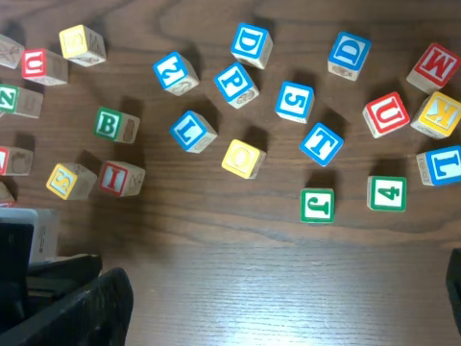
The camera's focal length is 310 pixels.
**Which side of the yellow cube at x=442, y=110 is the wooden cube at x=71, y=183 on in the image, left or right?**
Left.

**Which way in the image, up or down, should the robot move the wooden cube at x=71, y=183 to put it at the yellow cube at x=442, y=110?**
Up.

